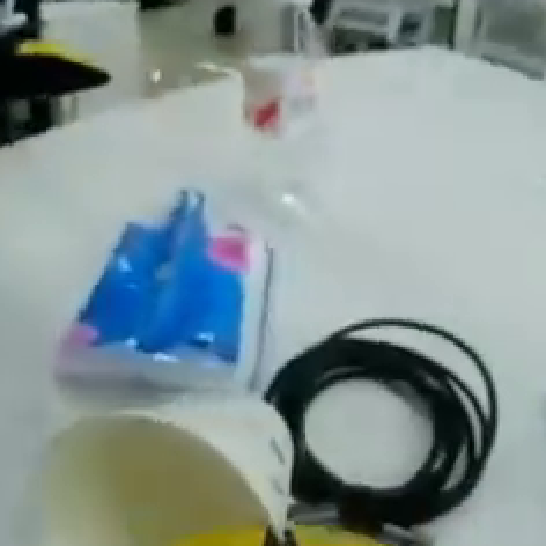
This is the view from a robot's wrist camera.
[INFO] the paper cup @ [133, 482] depth value: 5 inches
[INFO] the blue tissue pack @ [172, 315] depth value: 10 inches
[INFO] measured distance the blue tissue pack @ [172, 315] to the paper cup @ [133, 482]: 5 inches
[INFO] width of the blue tissue pack @ [172, 315] in scene: 4 inches
